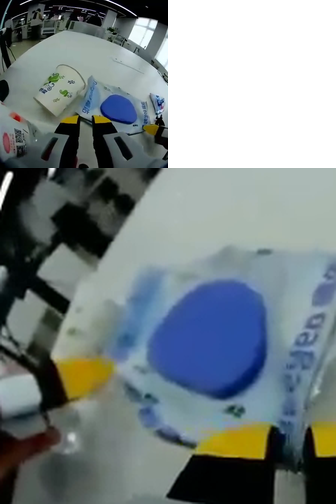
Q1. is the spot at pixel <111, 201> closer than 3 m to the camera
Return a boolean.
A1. False

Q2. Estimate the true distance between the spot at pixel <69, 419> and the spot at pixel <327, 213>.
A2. 0.295 m.

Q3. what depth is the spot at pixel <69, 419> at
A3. 0.308 m.

